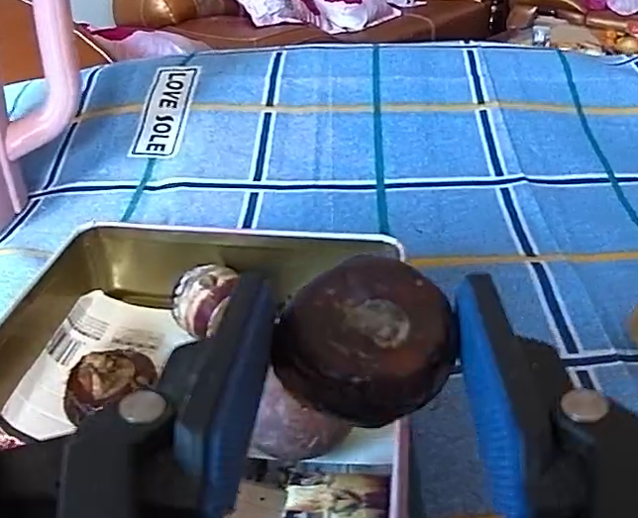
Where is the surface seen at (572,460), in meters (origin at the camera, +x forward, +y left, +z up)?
(0.076, -0.034, -0.029)

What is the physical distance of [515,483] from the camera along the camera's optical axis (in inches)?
2.99

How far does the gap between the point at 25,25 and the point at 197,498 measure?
3.975 feet

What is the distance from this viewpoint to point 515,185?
368 millimetres

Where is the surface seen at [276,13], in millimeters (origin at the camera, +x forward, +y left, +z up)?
(2147, 169, 917)

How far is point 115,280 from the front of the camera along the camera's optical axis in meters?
0.29

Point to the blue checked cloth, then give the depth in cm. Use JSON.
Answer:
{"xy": [380, 146], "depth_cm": 40.3}

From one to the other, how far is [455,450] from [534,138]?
262 millimetres

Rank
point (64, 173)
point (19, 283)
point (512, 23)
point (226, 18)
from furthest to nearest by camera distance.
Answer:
point (512, 23), point (226, 18), point (64, 173), point (19, 283)

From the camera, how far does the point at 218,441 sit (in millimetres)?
81

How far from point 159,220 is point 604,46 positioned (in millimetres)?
1979

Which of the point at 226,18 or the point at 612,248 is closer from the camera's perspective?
the point at 612,248

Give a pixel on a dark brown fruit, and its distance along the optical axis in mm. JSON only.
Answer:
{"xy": [366, 339], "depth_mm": 115}

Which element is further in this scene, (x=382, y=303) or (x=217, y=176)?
(x=217, y=176)

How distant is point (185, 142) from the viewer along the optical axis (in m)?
0.41

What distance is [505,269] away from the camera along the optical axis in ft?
1.00

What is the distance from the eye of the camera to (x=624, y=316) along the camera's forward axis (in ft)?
0.87

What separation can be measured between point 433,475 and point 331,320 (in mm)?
115

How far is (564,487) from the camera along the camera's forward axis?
2.87 inches
